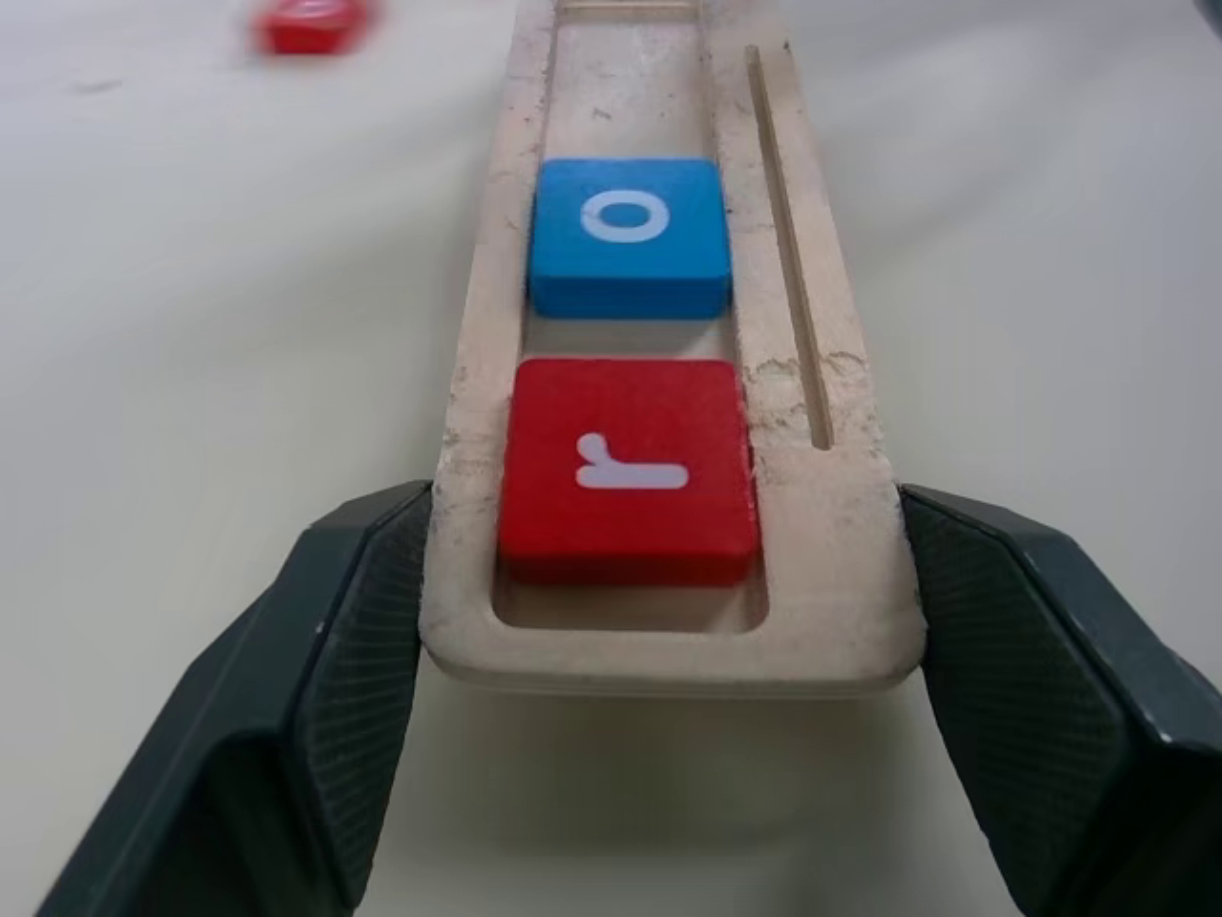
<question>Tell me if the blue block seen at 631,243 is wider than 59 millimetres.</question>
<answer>no</answer>
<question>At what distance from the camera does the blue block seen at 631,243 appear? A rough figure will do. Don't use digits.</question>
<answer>one hundred twenty-one millimetres</answer>
